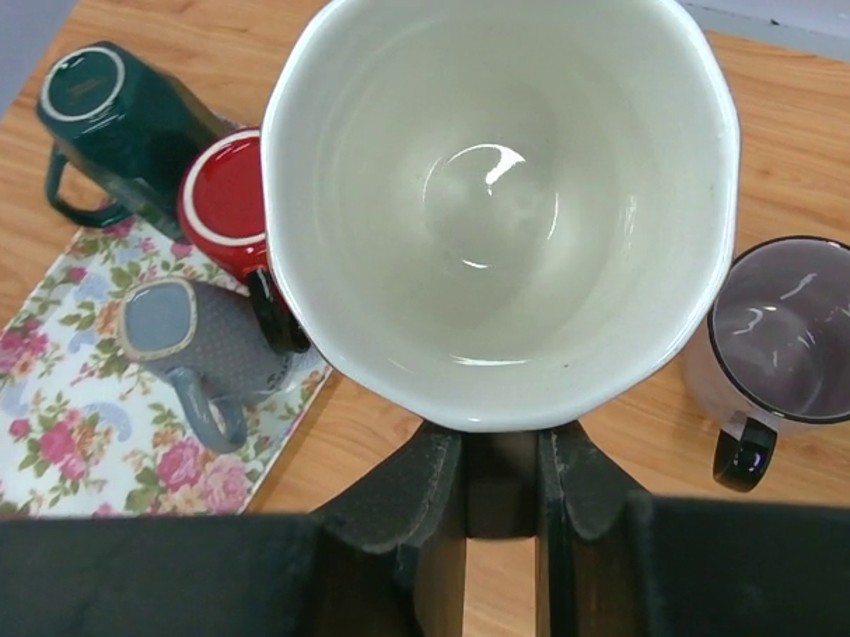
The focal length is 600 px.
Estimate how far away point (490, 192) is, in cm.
13.5
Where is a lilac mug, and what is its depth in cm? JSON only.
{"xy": [796, 353], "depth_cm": 34.7}
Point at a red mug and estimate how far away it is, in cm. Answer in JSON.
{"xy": [219, 209], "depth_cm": 31.6}
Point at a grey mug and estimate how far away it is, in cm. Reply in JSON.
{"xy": [189, 335], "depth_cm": 29.6}
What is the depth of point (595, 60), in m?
0.112
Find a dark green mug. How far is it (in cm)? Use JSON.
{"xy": [132, 126], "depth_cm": 31.7}
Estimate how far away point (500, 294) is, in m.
0.133
